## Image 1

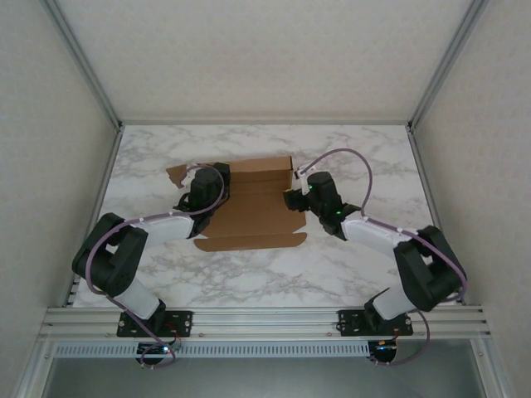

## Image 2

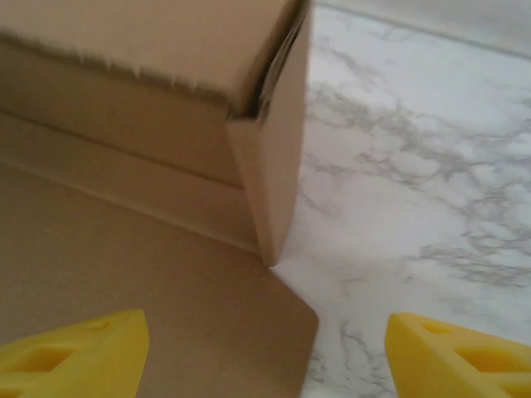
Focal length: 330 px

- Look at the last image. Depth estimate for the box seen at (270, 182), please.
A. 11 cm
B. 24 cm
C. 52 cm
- A. 11 cm
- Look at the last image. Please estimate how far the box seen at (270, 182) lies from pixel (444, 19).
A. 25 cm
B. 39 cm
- B. 39 cm
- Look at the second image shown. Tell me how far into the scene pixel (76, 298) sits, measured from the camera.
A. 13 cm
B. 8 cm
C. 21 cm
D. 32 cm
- C. 21 cm
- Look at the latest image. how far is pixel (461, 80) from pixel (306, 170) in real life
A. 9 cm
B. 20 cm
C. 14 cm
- B. 20 cm
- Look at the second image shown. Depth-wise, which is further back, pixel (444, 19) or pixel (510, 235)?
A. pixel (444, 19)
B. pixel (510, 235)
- A. pixel (444, 19)
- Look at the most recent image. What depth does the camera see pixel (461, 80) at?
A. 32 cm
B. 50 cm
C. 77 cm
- A. 32 cm
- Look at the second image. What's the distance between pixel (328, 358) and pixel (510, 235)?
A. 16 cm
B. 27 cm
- A. 16 cm
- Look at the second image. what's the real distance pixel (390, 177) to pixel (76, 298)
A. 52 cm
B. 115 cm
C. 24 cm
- C. 24 cm
